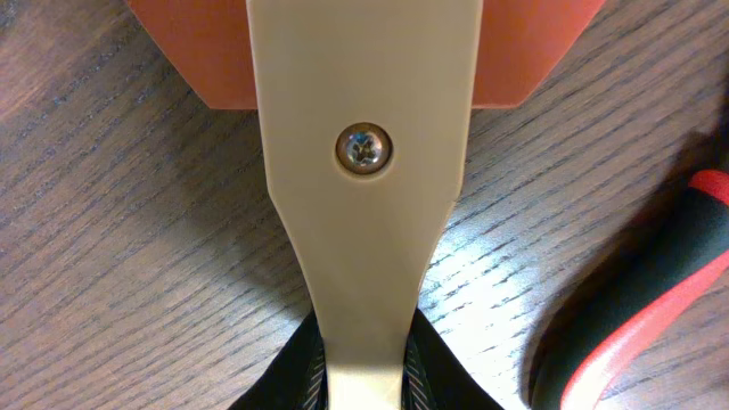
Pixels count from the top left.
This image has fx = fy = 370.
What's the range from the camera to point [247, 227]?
About 8.5 cm
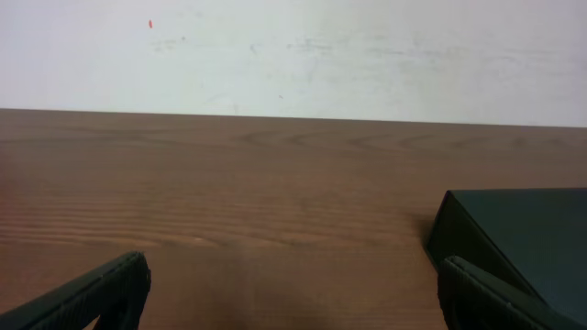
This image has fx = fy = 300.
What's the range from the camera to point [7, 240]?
About 30.5 cm
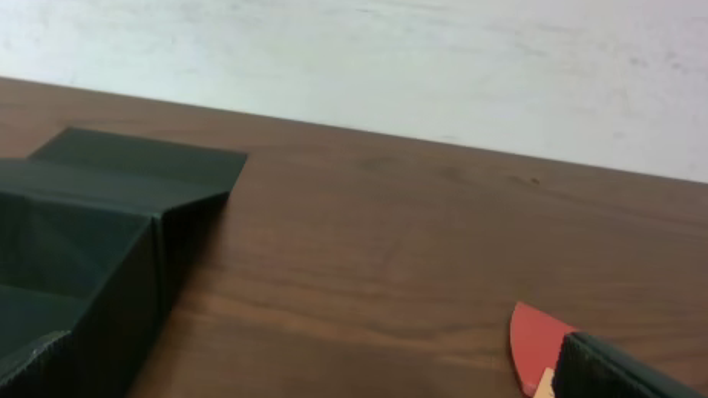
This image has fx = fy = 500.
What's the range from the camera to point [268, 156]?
About 52.4 cm
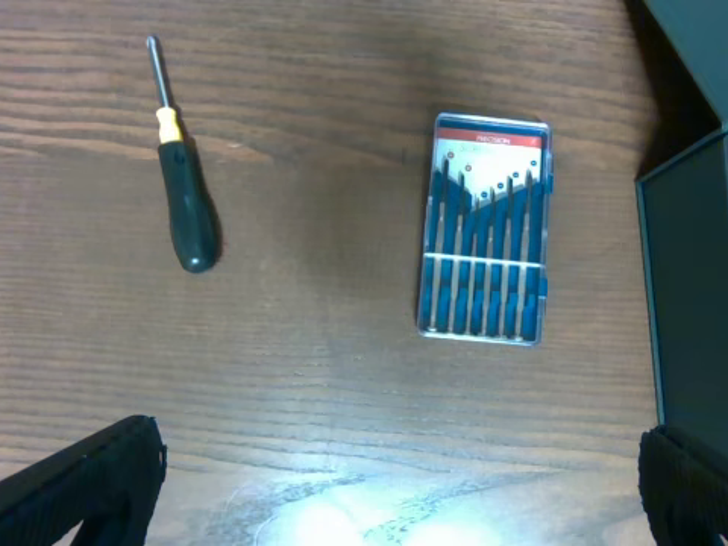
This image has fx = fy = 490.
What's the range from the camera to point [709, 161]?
About 22.3 cm
